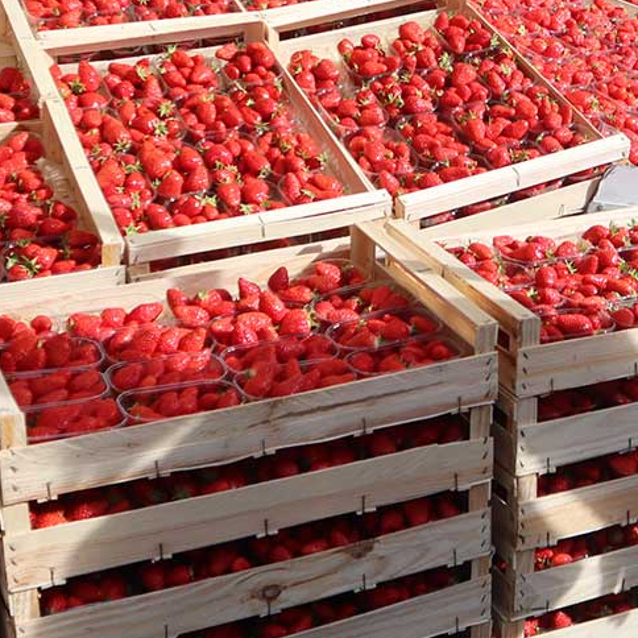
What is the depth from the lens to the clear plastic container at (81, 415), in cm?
234.2
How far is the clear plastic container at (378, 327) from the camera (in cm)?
269.7
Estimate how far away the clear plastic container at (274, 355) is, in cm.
261.1
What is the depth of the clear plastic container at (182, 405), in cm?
243.8
